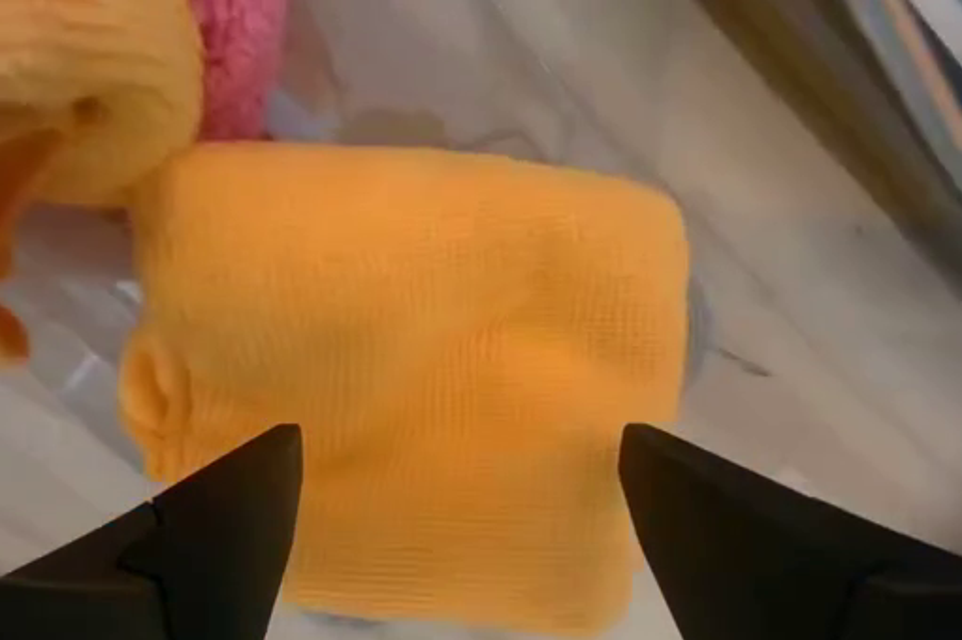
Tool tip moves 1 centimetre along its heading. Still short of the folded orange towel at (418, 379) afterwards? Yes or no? yes
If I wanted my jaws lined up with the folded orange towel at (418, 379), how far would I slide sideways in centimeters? 1.0 to the left
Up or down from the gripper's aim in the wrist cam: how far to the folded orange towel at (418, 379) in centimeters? 0.4 up
